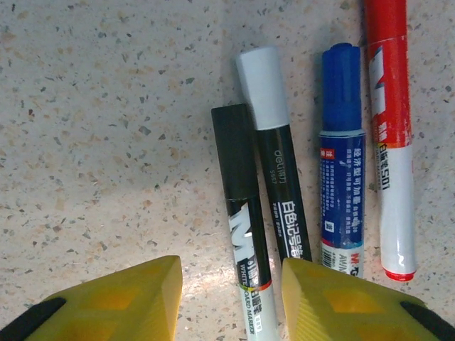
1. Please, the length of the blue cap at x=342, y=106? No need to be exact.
34 millimetres.
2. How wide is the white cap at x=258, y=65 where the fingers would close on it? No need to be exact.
16 millimetres.
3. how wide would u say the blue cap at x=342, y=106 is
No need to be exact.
14 millimetres.
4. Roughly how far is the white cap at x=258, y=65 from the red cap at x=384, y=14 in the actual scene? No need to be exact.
55 millimetres.
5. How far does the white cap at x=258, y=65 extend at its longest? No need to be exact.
30 millimetres.
